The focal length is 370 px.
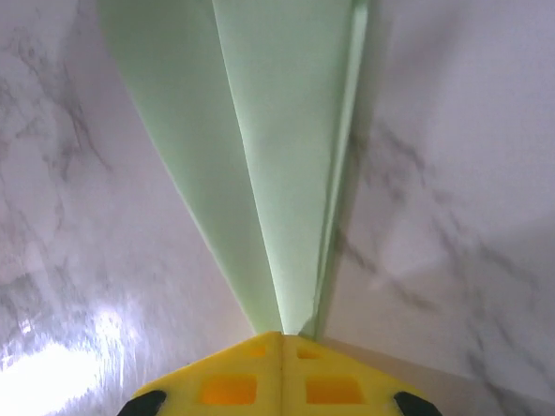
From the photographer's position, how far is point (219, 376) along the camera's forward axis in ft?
0.230

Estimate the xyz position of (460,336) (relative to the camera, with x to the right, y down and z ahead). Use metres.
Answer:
(0.035, 0.025, 0.070)

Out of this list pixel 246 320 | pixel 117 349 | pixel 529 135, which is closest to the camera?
pixel 529 135

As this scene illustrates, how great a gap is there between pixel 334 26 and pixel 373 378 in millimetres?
71

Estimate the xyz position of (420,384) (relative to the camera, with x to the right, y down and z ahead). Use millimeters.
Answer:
(30, 37, 76)

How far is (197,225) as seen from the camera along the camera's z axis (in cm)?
11.0

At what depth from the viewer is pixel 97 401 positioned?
6.26 inches

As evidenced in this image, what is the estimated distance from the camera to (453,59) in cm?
6.6

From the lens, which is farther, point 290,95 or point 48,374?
point 48,374

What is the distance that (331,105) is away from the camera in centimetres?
8.1

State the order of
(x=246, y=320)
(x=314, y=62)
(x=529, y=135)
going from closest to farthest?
(x=529, y=135) → (x=314, y=62) → (x=246, y=320)

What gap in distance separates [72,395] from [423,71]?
0.198 meters

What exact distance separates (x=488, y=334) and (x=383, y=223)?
0.092 feet

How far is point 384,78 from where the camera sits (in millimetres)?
73

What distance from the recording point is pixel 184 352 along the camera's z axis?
120 millimetres

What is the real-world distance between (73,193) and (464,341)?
0.478ft

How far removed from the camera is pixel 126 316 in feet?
0.450

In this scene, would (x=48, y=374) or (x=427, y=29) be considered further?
(x=48, y=374)

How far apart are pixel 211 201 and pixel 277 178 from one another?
2.4 centimetres

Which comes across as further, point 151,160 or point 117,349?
point 117,349

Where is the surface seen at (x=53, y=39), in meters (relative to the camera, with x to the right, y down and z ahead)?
(-0.087, -0.066, 0.144)

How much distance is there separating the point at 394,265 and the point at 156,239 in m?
0.078

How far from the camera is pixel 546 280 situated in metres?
0.061
